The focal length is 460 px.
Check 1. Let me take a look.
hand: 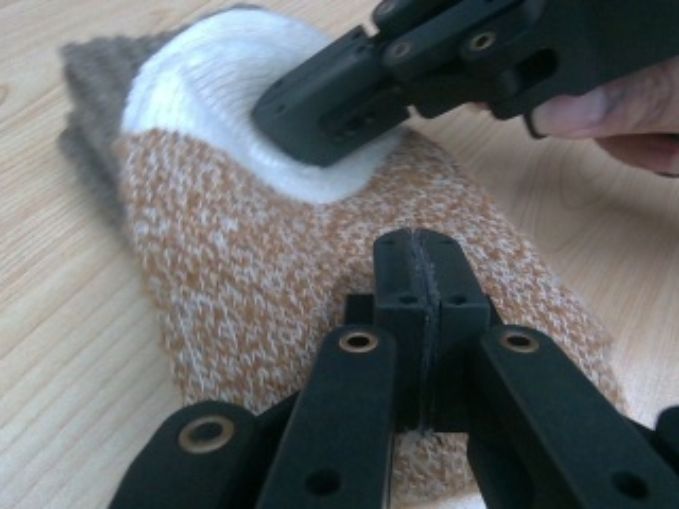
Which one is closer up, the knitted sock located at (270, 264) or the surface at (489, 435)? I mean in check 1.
The surface at (489, 435).
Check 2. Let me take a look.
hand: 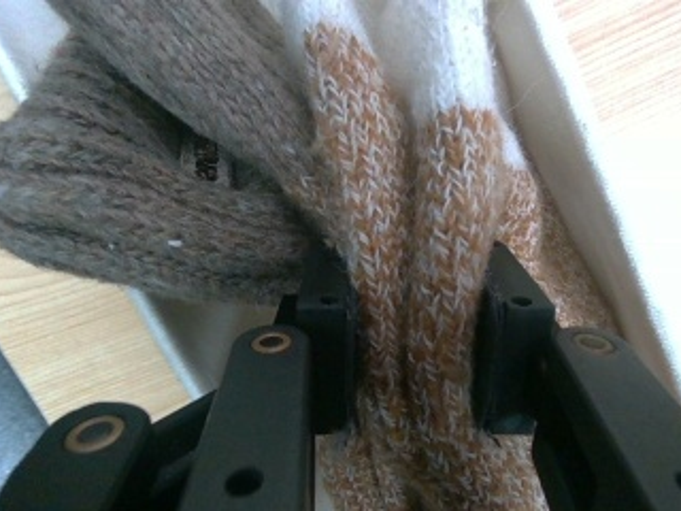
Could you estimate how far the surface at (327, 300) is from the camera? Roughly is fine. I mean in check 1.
10 centimetres.
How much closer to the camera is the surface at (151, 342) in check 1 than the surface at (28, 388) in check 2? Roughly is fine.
9 centimetres.
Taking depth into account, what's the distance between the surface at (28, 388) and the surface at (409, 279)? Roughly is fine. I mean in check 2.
24 centimetres.
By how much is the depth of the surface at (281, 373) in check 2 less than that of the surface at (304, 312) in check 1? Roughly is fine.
3 centimetres.
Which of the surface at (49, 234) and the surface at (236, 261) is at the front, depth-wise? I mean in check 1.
The surface at (236, 261).
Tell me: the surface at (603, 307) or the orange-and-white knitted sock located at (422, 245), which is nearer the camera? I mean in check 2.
The orange-and-white knitted sock located at (422, 245).
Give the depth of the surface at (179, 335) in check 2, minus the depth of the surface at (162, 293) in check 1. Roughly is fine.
13 centimetres.
